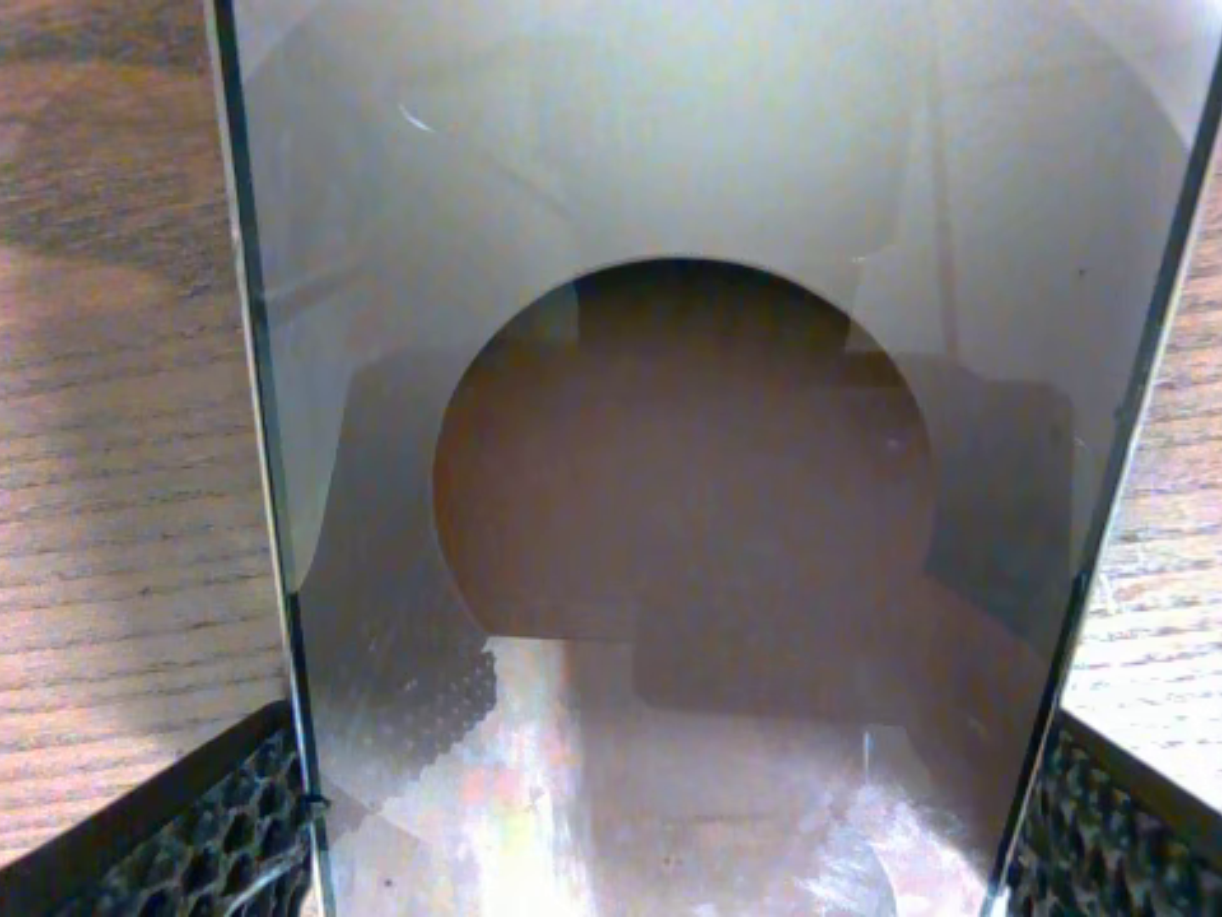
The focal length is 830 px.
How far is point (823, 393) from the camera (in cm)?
7.8
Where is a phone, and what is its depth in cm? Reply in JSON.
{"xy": [709, 276], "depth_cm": 7.5}
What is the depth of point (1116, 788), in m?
0.08
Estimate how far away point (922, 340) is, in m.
0.08
